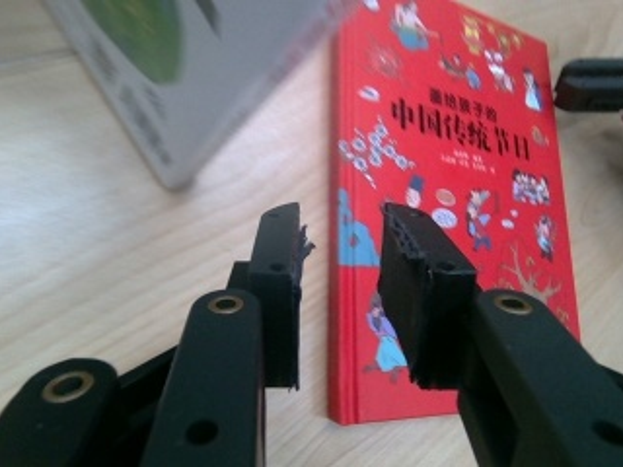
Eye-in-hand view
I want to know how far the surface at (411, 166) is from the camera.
It's about 22.7 centimeters away.
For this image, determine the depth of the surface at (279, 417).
It's about 18.2 centimeters away.
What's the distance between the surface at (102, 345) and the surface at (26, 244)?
I'd say 4.6 centimeters.
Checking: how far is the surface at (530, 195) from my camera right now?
The depth is 27.0 centimeters.
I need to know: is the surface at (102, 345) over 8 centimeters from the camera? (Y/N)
Y
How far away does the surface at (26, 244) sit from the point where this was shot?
Roughly 15.0 centimeters from the viewpoint.
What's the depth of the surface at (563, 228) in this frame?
28.0 centimeters.
